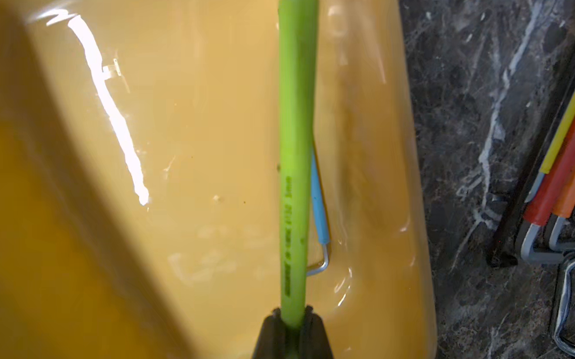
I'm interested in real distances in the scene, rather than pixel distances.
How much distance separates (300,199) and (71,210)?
0.438ft

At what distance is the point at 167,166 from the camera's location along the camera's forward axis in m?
0.151

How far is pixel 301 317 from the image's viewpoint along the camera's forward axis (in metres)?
0.086

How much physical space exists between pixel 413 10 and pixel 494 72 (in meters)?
0.068

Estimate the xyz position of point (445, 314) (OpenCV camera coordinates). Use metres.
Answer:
(0.129, 0.102, 0.248)

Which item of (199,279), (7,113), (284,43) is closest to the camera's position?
(284,43)

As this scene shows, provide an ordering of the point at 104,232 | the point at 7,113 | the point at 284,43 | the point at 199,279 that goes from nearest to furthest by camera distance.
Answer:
the point at 284,43 < the point at 7,113 < the point at 104,232 < the point at 199,279

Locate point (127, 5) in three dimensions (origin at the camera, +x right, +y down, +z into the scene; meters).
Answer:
(-0.069, -0.071, 0.122)

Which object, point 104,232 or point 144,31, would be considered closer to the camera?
point 144,31

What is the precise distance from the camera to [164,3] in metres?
0.124

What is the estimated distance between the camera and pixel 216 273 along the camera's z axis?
18.1 cm

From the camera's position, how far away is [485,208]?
21.4 cm

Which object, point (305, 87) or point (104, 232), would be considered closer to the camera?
point (305, 87)

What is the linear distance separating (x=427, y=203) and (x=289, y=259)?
15.6cm

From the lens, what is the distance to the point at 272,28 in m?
0.136

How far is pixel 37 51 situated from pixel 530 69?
0.265 meters

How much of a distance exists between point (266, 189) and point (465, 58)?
0.445ft

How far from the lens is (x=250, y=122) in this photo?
0.491 feet

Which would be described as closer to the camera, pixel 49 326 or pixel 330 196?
pixel 49 326

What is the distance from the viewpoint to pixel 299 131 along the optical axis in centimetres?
6.4

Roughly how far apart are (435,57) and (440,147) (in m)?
0.053

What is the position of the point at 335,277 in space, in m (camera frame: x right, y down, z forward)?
(0.031, 0.059, 0.195)

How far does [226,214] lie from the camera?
0.167 m
